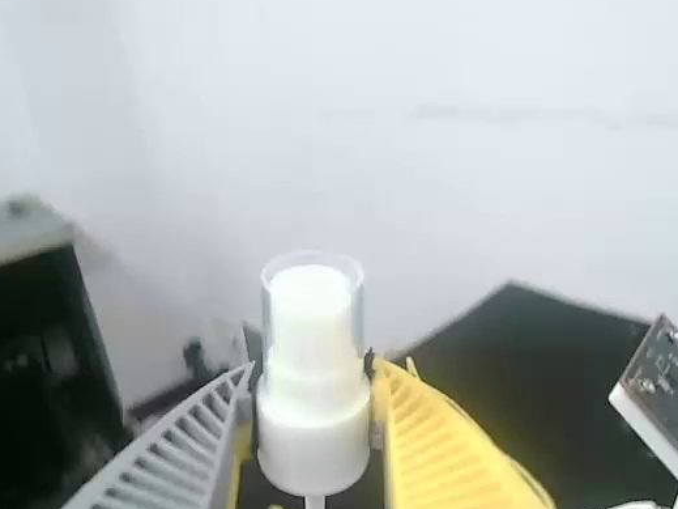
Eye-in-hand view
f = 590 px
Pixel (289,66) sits 1.16 meters from the camera.
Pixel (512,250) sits 0.92 meters from the camera.
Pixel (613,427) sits 0.58 meters from the camera.
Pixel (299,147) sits 1.21 meters from the camera.
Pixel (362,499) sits 0.52 meters from the camera.
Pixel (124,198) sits 1.77 meters from the camera.
